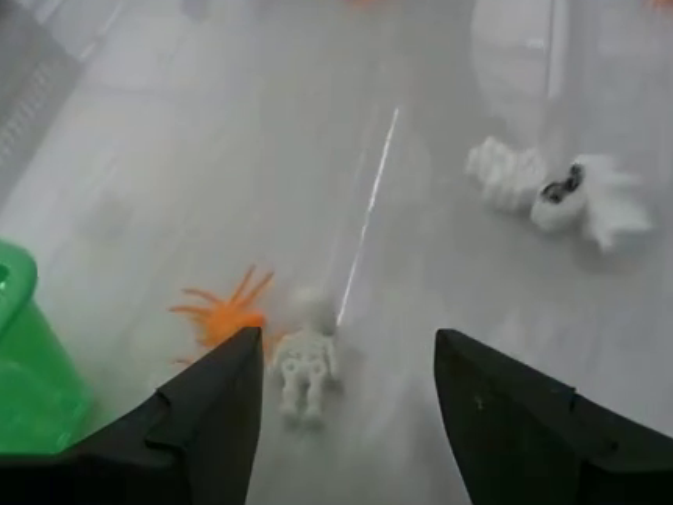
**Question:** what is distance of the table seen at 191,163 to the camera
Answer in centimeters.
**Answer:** 17.5 cm or so.

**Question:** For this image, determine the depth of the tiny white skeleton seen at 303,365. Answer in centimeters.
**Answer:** That's 12.8 cm.

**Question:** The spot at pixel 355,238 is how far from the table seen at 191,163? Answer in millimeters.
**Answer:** Close to 66 mm.

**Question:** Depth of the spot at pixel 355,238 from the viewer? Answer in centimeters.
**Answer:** The spot at pixel 355,238 sits about 15.3 cm away.

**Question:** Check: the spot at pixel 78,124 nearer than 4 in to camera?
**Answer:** no

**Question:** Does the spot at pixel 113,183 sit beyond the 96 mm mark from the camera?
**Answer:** yes

